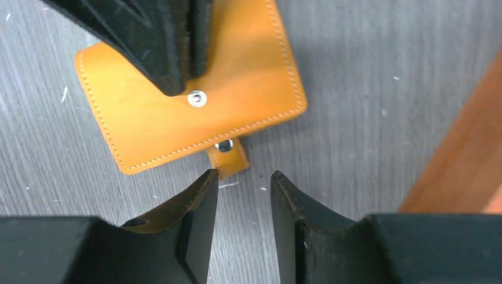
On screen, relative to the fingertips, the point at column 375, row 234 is lower.
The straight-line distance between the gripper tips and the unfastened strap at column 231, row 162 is 0.4 inches.
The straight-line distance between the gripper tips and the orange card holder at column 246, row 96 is 1.9 inches.
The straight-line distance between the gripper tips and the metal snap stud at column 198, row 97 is 2.0 inches.
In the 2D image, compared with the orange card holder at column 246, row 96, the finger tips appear lower.
